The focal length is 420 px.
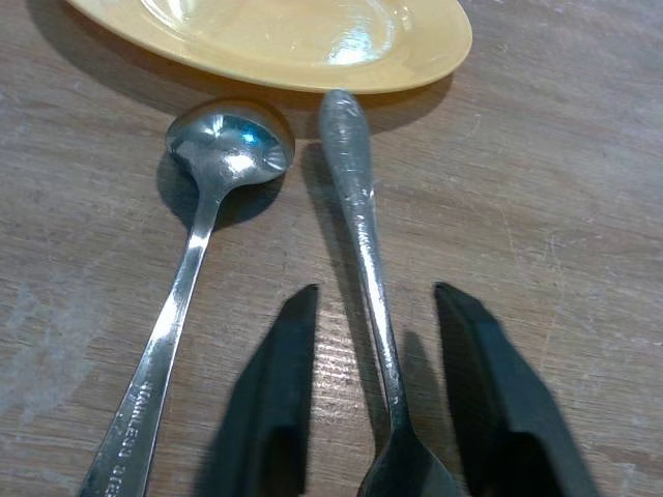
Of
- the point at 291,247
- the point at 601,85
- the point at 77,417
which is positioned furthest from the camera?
the point at 601,85

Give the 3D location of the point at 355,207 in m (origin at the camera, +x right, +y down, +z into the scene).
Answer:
(0.007, -0.010, 0.118)

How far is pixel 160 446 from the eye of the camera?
0.091 m

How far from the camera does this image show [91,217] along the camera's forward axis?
0.118m

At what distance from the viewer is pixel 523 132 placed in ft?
0.617

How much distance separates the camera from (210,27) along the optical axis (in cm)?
17.0

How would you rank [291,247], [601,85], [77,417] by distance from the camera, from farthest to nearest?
1. [601,85]
2. [291,247]
3. [77,417]

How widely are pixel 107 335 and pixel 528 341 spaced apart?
11.9cm

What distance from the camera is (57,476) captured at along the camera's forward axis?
8.4cm

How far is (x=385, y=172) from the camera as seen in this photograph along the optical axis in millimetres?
155

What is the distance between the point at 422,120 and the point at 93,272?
0.444 feet

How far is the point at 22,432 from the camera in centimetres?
8.7

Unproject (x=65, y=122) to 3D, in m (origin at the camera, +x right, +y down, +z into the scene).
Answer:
(-0.087, -0.040, 0.135)

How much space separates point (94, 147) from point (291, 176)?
2.48 inches

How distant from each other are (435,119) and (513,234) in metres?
0.061

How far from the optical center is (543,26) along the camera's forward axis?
25.6 cm

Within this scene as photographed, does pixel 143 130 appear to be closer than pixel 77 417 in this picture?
No

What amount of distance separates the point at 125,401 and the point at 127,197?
6.0cm

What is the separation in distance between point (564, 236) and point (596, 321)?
0.111 ft

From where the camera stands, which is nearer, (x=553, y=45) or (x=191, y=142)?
(x=191, y=142)

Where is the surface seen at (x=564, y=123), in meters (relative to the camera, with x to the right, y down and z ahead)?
(0.111, -0.058, 0.199)

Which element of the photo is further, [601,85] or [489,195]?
[601,85]

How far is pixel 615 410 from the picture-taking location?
12.3cm
